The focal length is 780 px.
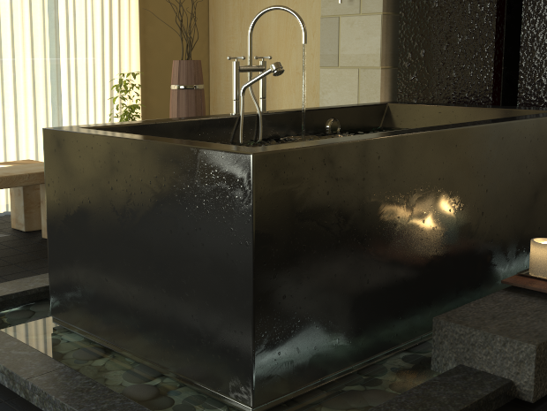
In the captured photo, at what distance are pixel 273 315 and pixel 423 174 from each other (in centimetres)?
78

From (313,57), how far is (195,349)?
11.2ft

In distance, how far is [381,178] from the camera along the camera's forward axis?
2449mm

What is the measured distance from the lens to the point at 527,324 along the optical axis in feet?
7.93

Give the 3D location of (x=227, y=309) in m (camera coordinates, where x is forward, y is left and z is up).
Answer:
(2.18, 0.13, -0.29)

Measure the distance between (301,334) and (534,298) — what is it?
0.88 m

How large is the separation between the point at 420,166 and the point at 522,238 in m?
0.82

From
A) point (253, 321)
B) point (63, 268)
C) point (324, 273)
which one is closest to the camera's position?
point (253, 321)

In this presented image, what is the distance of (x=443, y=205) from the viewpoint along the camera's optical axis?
2729mm

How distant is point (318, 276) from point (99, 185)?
79 centimetres

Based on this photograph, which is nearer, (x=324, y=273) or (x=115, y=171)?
(x=324, y=273)

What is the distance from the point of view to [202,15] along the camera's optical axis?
5.96 m

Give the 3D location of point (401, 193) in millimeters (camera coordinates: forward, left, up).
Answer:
(2539, -407, 40)

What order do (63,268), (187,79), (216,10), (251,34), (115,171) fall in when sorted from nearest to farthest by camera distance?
(115,171) → (63,268) → (251,34) → (187,79) → (216,10)

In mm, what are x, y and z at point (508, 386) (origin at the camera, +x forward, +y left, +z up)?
(2299, -663, -512)

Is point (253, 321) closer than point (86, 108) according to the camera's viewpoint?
Yes

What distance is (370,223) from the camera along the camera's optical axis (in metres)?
2.43

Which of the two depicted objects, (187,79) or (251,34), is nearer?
(251,34)

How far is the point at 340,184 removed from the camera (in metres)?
2.30

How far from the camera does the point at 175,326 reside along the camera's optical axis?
2352mm

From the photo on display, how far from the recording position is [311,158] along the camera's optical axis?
2.20 m

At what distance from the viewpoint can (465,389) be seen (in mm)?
2240

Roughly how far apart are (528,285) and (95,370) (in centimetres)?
145
